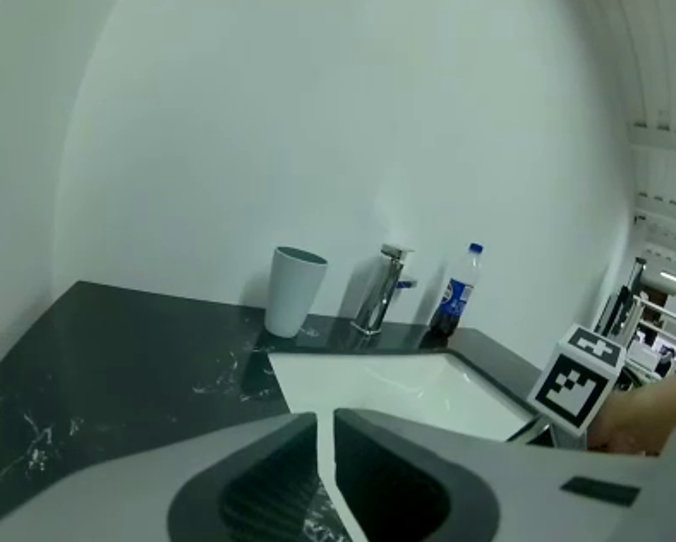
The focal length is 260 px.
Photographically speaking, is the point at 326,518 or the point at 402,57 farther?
the point at 402,57

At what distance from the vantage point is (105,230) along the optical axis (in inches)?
13.29

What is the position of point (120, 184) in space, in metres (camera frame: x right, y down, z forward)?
(-0.345, -0.144, 0.331)

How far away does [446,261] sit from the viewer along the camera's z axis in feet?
2.16

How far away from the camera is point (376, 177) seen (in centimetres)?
49.0

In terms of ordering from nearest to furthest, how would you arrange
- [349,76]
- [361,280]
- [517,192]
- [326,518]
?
1. [326,518]
2. [349,76]
3. [361,280]
4. [517,192]

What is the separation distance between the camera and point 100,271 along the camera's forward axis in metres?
0.35

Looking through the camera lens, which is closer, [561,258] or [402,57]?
[402,57]

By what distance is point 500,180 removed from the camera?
2.161 ft

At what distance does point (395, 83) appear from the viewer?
44.2 centimetres

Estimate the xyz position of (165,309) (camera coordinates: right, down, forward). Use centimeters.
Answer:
(-27.7, 6.0, 36.5)

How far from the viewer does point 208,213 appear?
0.40 meters

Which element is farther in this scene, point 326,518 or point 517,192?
point 517,192

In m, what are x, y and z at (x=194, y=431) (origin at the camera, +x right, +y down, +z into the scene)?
(-0.136, 0.153, 0.201)

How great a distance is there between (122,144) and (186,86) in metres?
0.14

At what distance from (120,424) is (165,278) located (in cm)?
28.3

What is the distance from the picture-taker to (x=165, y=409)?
0.683 ft

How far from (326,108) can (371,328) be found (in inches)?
17.48

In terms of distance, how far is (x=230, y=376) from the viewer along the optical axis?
0.959 ft

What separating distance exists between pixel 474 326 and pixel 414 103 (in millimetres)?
698

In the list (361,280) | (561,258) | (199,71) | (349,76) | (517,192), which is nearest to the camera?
(199,71)

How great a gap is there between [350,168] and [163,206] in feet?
1.09

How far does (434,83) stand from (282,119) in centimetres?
34.2
